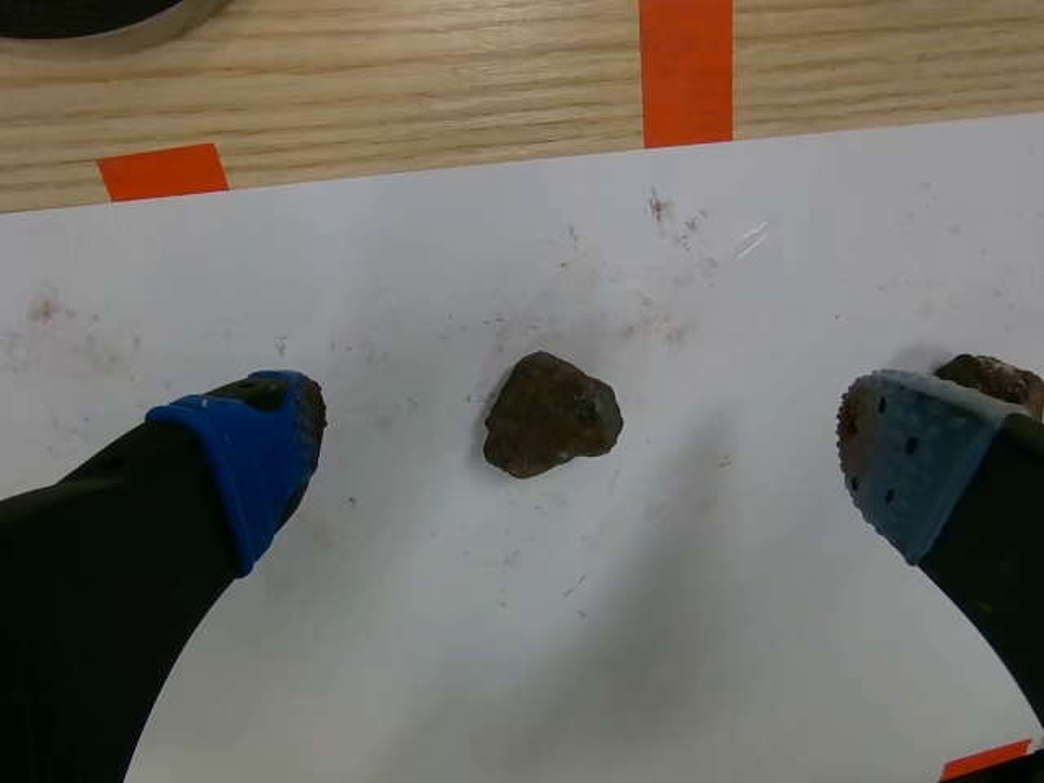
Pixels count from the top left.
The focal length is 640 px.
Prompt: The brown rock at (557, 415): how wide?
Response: Best guess: 1.0in.

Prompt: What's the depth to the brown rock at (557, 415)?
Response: It's about 4.9in away.

